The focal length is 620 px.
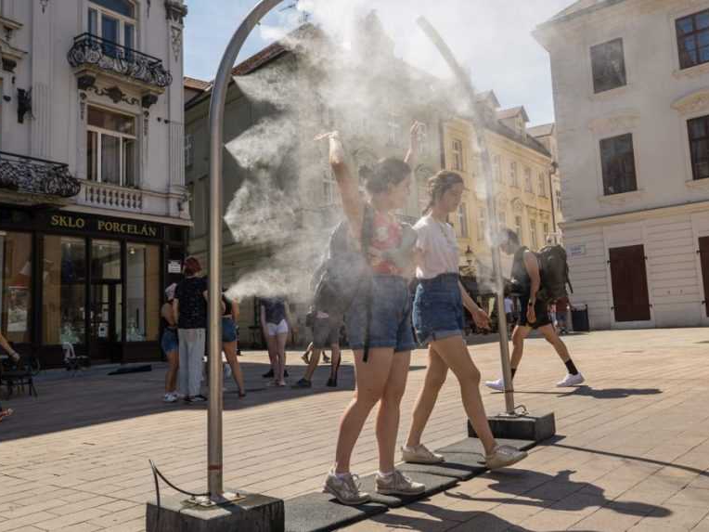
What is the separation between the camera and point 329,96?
5.39 metres

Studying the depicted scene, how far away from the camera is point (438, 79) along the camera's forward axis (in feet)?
19.6

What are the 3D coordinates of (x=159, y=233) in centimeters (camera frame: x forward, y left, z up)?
(2030, 631, 105)

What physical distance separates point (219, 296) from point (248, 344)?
27.3 meters

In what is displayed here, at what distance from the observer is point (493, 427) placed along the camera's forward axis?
4682mm

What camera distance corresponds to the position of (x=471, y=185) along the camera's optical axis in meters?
28.8

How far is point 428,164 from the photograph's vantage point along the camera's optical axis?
17477mm

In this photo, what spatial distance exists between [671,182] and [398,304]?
932 inches

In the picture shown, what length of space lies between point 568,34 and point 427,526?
25741 mm

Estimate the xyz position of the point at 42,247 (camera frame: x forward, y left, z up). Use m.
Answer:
(17.48, 8.61, 0.51)

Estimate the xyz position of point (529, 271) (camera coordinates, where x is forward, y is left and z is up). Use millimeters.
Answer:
(7193, -2073, -66)

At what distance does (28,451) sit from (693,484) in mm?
5240

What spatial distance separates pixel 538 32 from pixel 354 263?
450 centimetres

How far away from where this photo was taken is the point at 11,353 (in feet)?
27.7

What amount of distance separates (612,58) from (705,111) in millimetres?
5086

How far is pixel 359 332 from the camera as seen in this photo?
3259mm

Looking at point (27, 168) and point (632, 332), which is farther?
point (632, 332)

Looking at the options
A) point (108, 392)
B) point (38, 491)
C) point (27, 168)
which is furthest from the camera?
point (27, 168)

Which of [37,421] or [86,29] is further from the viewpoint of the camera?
[86,29]

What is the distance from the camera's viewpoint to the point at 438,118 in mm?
6859

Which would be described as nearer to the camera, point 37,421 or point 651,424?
point 651,424

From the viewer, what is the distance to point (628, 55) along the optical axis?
1049 inches

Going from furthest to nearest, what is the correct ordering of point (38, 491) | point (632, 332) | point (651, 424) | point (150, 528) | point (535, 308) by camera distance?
point (632, 332) → point (535, 308) → point (651, 424) → point (38, 491) → point (150, 528)
